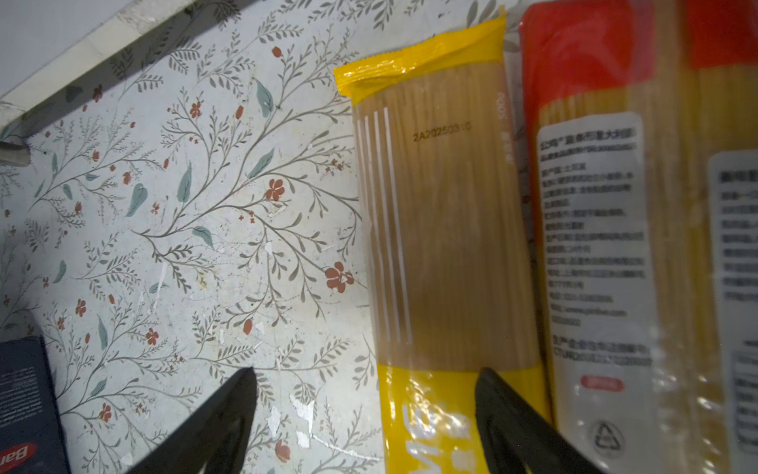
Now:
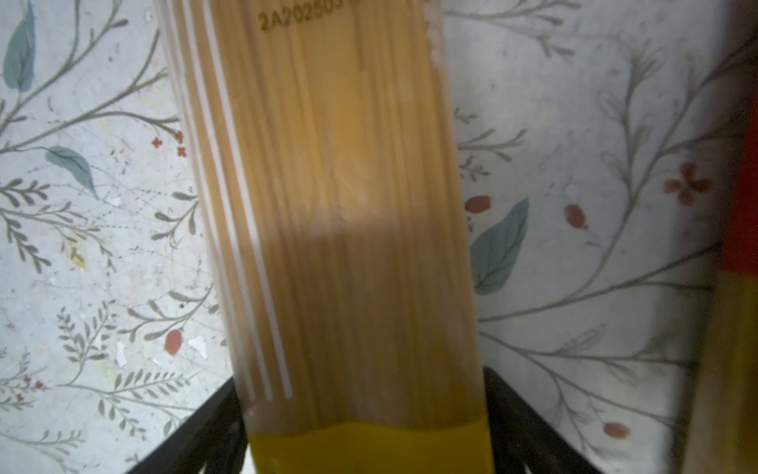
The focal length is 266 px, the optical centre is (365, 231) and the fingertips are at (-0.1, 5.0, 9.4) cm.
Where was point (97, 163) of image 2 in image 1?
[214, 232]
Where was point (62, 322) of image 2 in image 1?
[194, 320]
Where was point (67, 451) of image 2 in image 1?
[192, 400]
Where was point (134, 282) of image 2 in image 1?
[229, 293]
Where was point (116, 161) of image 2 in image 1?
[223, 229]
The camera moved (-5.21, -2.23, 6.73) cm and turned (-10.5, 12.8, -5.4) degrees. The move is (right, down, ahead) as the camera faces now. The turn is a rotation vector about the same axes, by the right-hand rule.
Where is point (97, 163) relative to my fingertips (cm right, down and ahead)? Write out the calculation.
Same point in image 1: (214, 232)
Lens distortion: small
Corrected for the turn = (214, 232) rotated by (10.5, -12.8, 5.4) degrees = (120, 158)
Disparity in x = 120 - 97 = 23 px
Pixels from centre = 120 - 365 = -245 px
Depth = (focal length × move right - pixels from centre × move ahead) / disparity = (266 × (-5.21) - (-245) × 6.73) / 23 = (-1385.86 - (-1648.85)) / 23 = 262.99 / 23 = 11.4 cm
Right of the camera ≈ -11.5 cm
Down from the camera ≈ -2.7 cm
Offset = (right, down, depth) - fingertips = (-11.5, -2.7, 11.4) - (-0.1, 5.0, 9.4) = (-11.4, -7.7, 2.0) cm
Would the fingertips close on that exact spot? no
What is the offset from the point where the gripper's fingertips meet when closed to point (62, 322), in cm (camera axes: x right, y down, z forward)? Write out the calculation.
Same point in image 1: (194, 320)
Lens distortion: small, but non-square pixels can throw off triangulation
Depth by eye ≈ 11.4 cm
Right of the camera ≈ -13.0 cm
Down from the camera ≈ 3.7 cm
Offset = (right, down, depth) - fingertips = (-13.0, 3.7, 11.4) - (-0.1, 5.0, 9.4) = (-12.9, -1.3, 2.0) cm
Would the fingertips close on that exact spot? no
